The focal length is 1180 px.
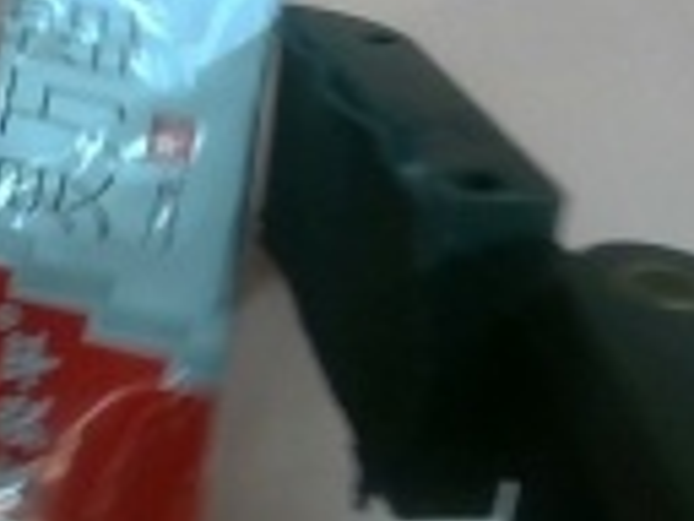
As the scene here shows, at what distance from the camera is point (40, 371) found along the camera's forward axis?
8.6 cm

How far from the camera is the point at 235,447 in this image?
111 mm

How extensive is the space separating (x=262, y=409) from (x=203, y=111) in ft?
0.107

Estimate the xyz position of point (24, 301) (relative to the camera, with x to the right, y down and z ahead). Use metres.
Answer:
(-0.024, 0.003, 0.086)

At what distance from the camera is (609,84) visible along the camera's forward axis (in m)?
0.123

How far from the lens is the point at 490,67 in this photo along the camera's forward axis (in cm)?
12.0

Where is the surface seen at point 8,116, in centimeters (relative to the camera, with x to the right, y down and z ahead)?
(-2.6, -1.1, 8.7)

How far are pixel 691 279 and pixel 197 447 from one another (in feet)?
0.120

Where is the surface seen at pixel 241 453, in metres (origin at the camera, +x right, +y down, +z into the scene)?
(-0.010, 0.018, 0.111)

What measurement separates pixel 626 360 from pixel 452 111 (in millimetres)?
24

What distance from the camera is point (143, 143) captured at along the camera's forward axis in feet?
0.293

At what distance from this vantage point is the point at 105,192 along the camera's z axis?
0.088 meters

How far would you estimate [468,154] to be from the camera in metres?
0.083

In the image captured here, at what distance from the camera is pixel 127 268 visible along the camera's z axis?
0.089 m

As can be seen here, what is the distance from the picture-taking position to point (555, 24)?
0.122 metres

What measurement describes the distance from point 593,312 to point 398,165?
0.015m
